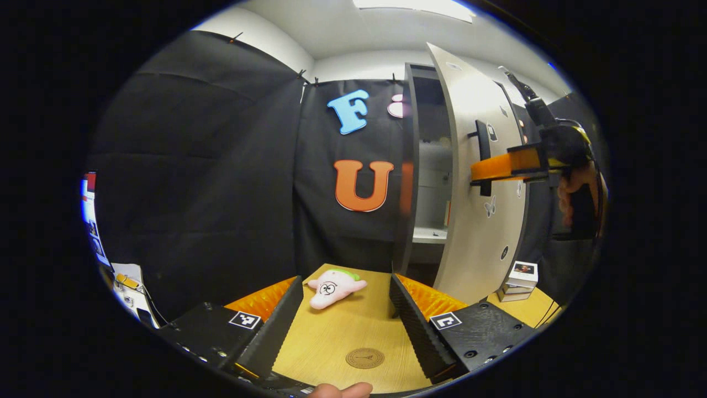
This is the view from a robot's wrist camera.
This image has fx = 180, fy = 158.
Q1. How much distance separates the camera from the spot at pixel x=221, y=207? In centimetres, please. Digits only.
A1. 56.9

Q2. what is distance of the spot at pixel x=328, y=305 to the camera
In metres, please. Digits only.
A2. 0.476

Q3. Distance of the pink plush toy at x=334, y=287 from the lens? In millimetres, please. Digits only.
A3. 522

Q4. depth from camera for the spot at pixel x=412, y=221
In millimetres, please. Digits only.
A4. 394

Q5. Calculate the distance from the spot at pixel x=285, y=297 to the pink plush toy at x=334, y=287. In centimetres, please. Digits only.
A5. 48.8

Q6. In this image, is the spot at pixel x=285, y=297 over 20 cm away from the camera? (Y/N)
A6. N

